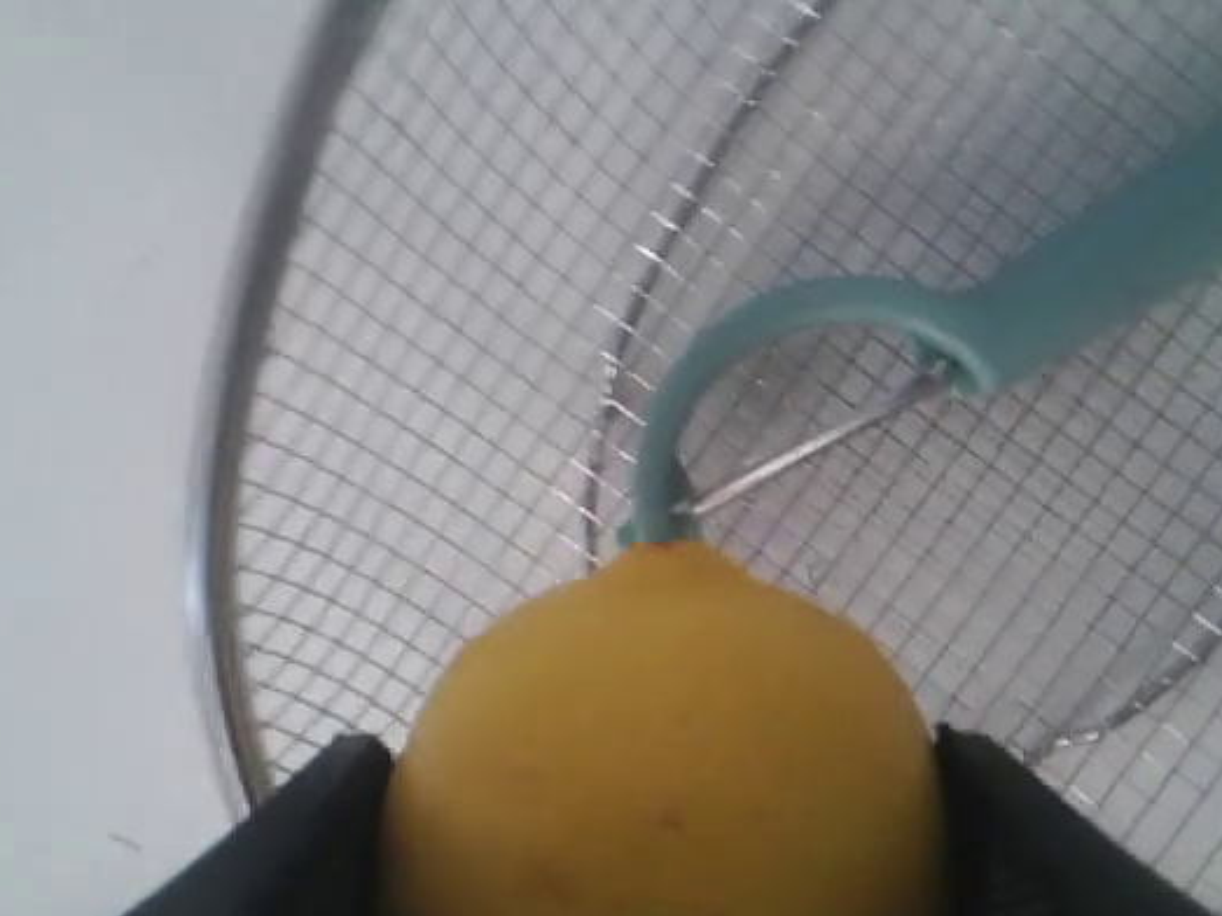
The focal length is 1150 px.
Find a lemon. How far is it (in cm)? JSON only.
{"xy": [667, 783], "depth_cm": 8.8}
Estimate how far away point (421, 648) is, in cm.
21.2
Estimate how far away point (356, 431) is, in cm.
20.3
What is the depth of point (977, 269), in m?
0.198
